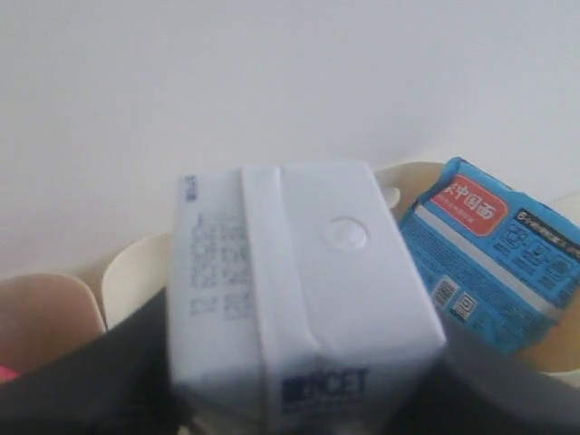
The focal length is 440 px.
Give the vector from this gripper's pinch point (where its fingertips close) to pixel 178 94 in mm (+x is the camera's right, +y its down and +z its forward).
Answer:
(-80, -105, 200)

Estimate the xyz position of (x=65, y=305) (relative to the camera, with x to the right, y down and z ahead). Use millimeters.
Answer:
(-164, 80, 332)

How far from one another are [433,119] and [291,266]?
0.414m

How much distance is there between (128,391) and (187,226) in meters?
0.033

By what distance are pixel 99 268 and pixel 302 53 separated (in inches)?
9.31

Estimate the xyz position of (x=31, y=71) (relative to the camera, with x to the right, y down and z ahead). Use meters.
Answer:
(-0.156, -0.076, 0.273)

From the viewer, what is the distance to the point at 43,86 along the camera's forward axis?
28.1cm

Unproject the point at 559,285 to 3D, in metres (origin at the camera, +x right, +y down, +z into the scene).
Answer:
(0.213, 0.069, 0.355)

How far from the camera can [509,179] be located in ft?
1.872

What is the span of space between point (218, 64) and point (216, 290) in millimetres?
270

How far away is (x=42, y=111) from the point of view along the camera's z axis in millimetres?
287

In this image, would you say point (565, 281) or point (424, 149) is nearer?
point (565, 281)

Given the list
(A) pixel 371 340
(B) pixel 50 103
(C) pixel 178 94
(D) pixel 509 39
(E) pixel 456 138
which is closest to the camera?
(A) pixel 371 340

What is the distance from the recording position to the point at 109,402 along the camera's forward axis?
6.2 centimetres

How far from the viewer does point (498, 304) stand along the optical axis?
36.4cm

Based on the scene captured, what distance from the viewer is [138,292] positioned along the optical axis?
35.2 cm

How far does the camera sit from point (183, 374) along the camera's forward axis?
0.067 metres

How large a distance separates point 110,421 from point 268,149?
33.5cm

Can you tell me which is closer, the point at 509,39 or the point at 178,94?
the point at 178,94

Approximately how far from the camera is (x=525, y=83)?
487 millimetres

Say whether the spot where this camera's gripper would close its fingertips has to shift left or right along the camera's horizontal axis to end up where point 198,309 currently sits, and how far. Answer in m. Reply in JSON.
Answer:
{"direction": "left", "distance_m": 0.017}

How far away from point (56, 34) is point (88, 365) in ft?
0.841

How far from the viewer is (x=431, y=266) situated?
40.3cm

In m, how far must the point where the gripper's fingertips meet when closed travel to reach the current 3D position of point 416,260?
0.318

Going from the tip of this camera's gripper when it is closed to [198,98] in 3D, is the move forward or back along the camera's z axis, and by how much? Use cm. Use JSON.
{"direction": "forward", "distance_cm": 20.8}

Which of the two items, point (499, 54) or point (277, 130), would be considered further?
point (499, 54)

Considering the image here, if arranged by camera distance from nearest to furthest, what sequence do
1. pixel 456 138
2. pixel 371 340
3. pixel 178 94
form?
1. pixel 371 340
2. pixel 178 94
3. pixel 456 138
